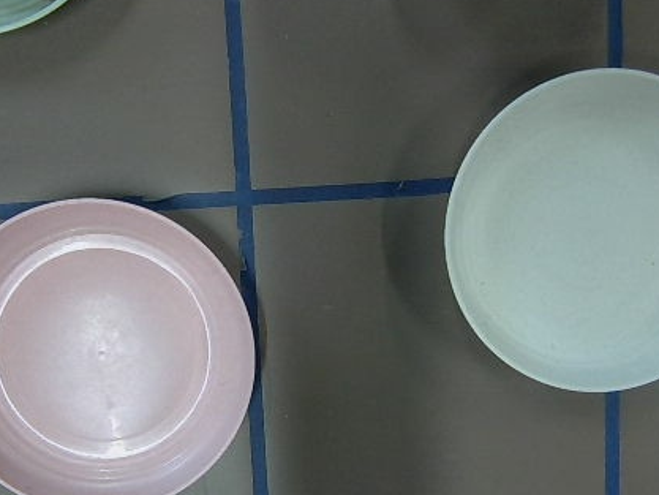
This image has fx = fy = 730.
Where along the depth axis is the spot at pixel (367, 141), counting from the camera? [cm] Leave out the unit. 48.5
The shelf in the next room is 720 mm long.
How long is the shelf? 720 mm
What's the distance from my viewpoint to the spot at pixel (463, 389)? [cm] Leave out the unit. 50.0
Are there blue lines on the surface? Yes, there are.
How much distance separates the camera from the pink plate at (94, 355)? [cm] Leave out the unit. 47.5
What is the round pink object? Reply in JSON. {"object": "plate"}
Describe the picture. A pink plate and a pale green dish sit on a dull grey-brown surface marked with a grid of blue lines, with the edge of another green item in the top left corner.
How much is the distance from the spot at pixel (375, 457) to the spot at pixel (356, 51)? [cm] Leave out the unit. 27.0
